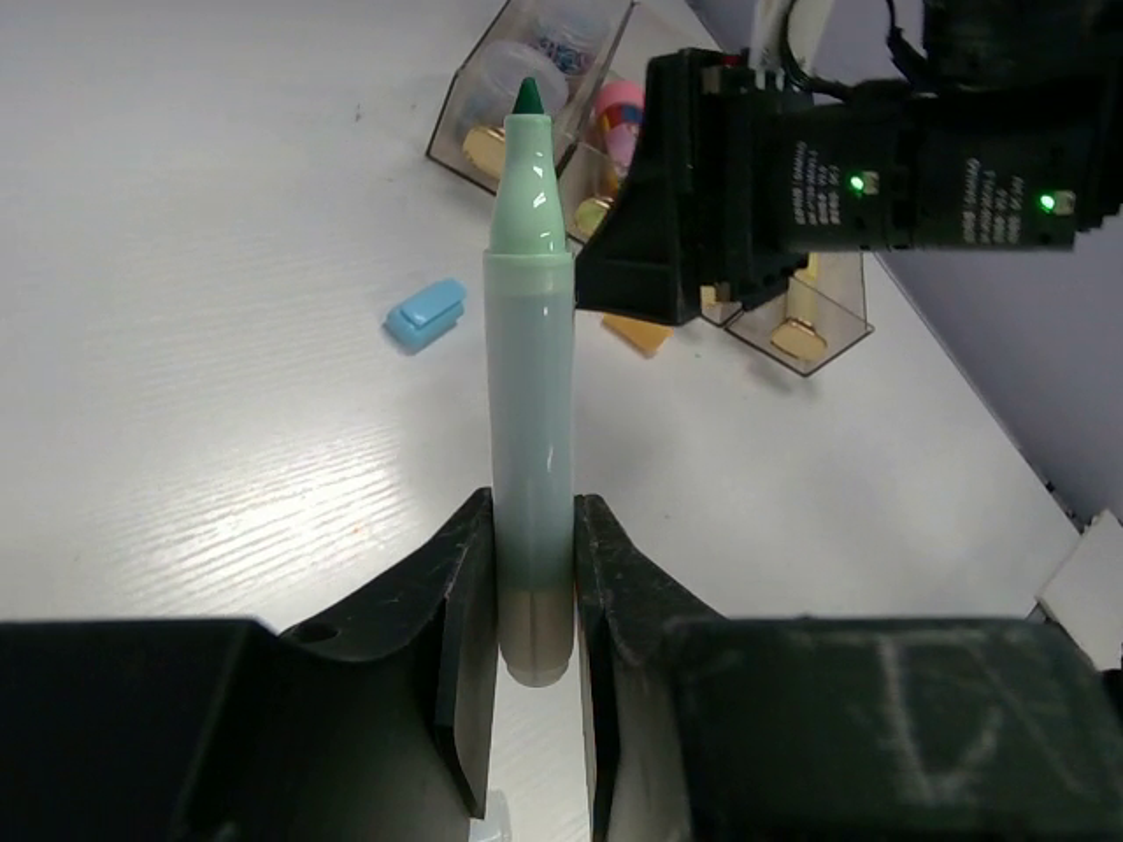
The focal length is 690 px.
| the blue cap width across | 0.023 m. |
| the blue cap end-to-end length | 0.047 m. |
| estimated 3D distance, the pale green plastic marker @ (x=529, y=262) to the blue cap @ (x=427, y=314) | 0.267 m. |
| front-most of the blue cap, the pale green plastic marker | The pale green plastic marker. |
